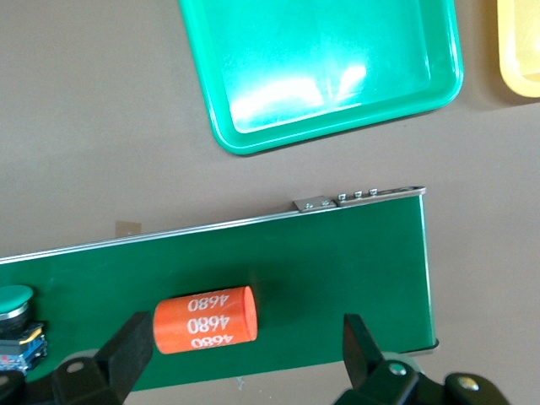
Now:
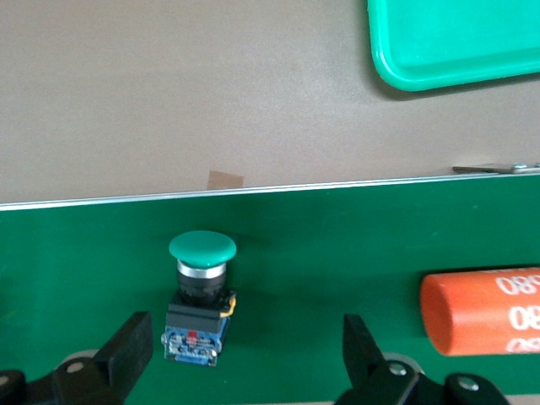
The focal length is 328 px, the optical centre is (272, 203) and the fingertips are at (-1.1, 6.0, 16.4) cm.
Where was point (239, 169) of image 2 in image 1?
[136, 217]
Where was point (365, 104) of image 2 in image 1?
[220, 162]
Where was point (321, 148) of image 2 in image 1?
[192, 197]
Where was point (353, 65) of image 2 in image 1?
[207, 135]
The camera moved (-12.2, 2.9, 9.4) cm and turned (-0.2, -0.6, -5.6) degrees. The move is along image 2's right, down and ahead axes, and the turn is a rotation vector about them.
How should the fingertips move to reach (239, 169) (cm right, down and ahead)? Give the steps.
In image 1: (136, 217)
Lens distortion: small
Corrected for the turn = (136, 217) rotated by (0.2, 0.6, 5.6) degrees = (139, 203)
Parallax in x = 139 - 239 = -100 px
Pixels from centre = 139 - 272 = -133 px
Depth = (focal length * move right - pixels from centre * move ahead) / parallax = (328 * (-12.2) - (-133) * 9.4) / (-100) = (-4001.6 - (-1250.2)) / (-100) = -2751.4 / (-100) = 27.5 cm
Right of the camera = (x - centre x) * depth / focal length = (239 - 272) * 27.5 / 328 = -2.8 cm
Down from the camera = (y - centre y) * depth / focal length = (169 - 203) * 27.5 / 328 = -2.9 cm
From the fingertips = (right, down, depth) - fingertips = (-2.8, -2.9, 27.5) - (-1.1, 6.0, 16.4) = (-1.7, -8.9, 11.1) cm
Would the fingertips close on that exact spot? no
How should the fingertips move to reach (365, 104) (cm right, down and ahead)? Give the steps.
In image 1: (220, 162)
Lens distortion: small
Corrected for the turn = (220, 162) rotated by (0.2, 0.6, 5.6) degrees = (228, 156)
Parallax in x = 228 - 365 = -137 px
Pixels from centre = 228 - 272 = -44 px
Depth = (focal length * move right - pixels from centre * move ahead) / parallax = (328 * (-12.2) - (-44) * 9.4) / (-137) = (-4001.6 - (-413.6)) / (-137) = -3588 / (-137) = 26.2 cm
Right of the camera = (x - centre x) * depth / focal length = (365 - 272) * 26.2 / 328 = 7.4 cm
Down from the camera = (y - centre y) * depth / focal length = (104 - 203) * 26.2 / 328 = -7.9 cm
From the fingertips = (right, down, depth) - fingertips = (7.4, -7.9, 26.2) - (-1.1, 6.0, 16.4) = (8.5, -13.9, 9.8) cm
Would the fingertips close on that exact spot? no
